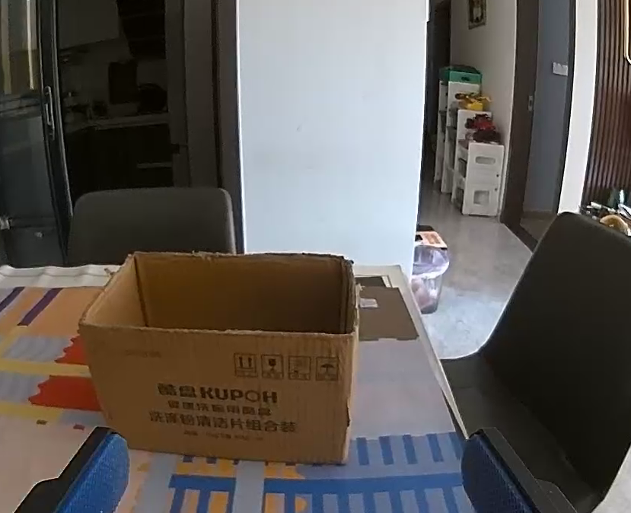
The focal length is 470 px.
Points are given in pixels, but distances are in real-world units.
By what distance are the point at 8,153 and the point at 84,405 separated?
5.470 ft

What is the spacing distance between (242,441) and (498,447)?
0.346 metres

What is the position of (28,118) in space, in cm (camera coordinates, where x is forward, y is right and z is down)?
(157.4, -113.7, -58.3)

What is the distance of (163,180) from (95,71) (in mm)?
1208

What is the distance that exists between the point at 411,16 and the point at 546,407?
3.967 ft

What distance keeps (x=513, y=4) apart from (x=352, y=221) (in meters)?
2.742

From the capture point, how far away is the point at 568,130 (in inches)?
95.10

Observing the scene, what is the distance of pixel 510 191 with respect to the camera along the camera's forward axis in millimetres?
3509

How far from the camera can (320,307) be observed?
500 mm

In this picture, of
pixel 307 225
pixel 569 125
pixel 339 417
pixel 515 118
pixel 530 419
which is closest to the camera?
pixel 339 417

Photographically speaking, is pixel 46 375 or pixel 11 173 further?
pixel 11 173

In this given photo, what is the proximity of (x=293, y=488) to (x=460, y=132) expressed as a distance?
151.25 inches

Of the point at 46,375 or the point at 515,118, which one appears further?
the point at 515,118

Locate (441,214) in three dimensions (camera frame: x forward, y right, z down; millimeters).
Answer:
(3717, 1026, -352)

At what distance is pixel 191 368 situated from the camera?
0.362 metres

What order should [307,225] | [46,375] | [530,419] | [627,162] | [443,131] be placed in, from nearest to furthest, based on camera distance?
1. [46,375]
2. [530,419]
3. [307,225]
4. [627,162]
5. [443,131]

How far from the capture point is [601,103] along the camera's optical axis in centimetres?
209.7

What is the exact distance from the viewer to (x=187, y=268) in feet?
1.596

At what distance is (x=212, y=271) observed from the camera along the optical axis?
48.6 centimetres

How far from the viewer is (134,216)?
93.9 cm

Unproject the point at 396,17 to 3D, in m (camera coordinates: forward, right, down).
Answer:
(1.349, 0.261, -0.769)

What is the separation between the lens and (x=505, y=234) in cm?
331.8

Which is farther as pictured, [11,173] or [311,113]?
[11,173]
